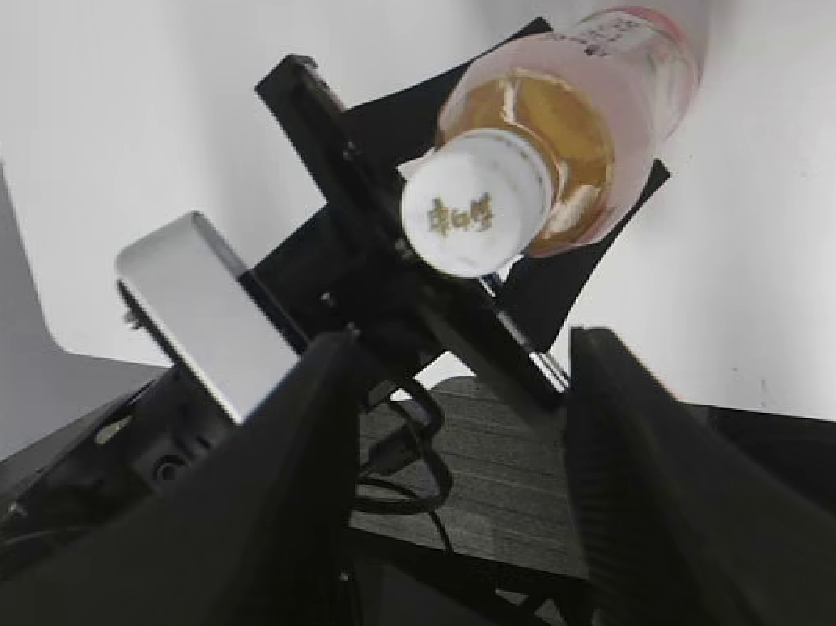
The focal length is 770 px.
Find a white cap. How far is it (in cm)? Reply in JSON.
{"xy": [475, 207], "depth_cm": 16.0}
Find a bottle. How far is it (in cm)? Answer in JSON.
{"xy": [554, 122], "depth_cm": 19.1}
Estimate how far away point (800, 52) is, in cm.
32.2
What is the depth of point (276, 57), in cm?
46.3
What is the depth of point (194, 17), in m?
0.49
